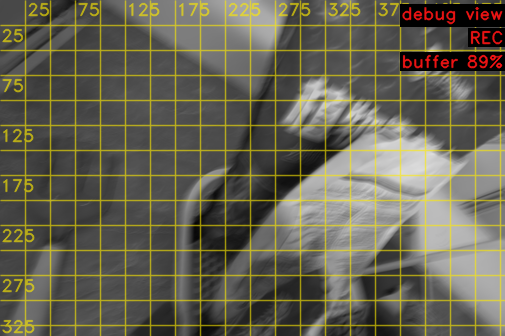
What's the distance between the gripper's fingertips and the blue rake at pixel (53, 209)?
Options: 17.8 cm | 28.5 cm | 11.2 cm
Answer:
28.5 cm
